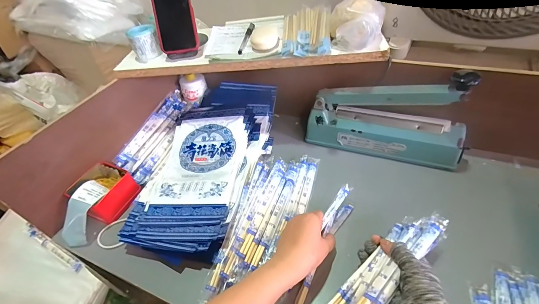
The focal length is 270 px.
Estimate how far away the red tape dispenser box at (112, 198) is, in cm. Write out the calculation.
Edge pixels: (82, 174), (126, 210)
Real size ≈ 11.6 cm
Apparent size = √((126 − 82)² + (210 − 174)²) = 57 px
Distance = focal length × real size ÷ apparent size = 270 × 11.6 ÷ 57 = 54.9 cm
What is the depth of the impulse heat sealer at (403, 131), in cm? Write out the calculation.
Edge pixels: (316, 98), (466, 127)
Real size ≈ 30.7 cm
Apparent size = √((466 − 316)² + (127 − 98)²) = 153 px
Distance = focal length × real size ÷ apparent size = 270 × 30.7 ÷ 153 = 54.2 cm
